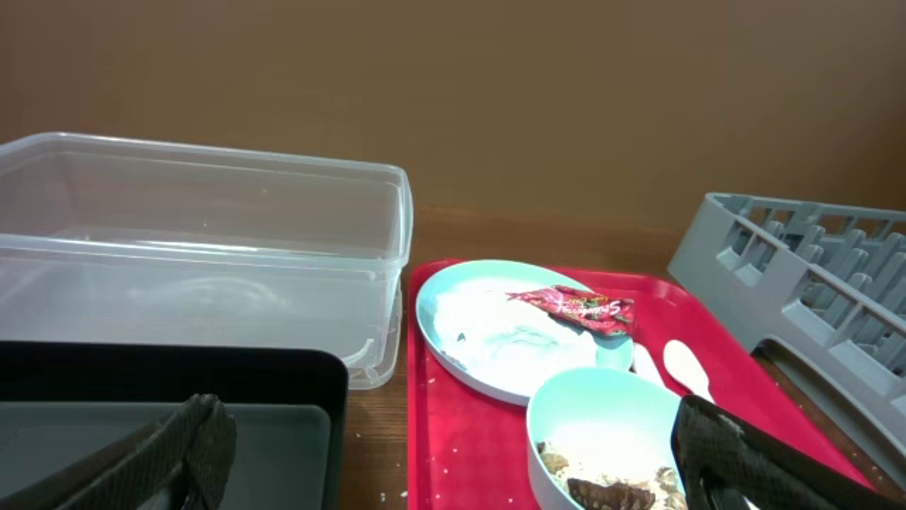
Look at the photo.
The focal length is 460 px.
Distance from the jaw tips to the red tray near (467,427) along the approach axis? 155 millimetres
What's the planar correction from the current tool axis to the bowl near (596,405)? right: 97 millimetres, then down: 155 millimetres
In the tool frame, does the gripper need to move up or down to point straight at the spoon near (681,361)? down
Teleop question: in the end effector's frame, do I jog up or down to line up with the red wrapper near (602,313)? down
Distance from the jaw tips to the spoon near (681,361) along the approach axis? 236 millimetres
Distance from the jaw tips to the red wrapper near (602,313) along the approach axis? 273 millimetres
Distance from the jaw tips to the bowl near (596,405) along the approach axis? 163 millimetres
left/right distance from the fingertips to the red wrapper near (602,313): right: 132 millimetres
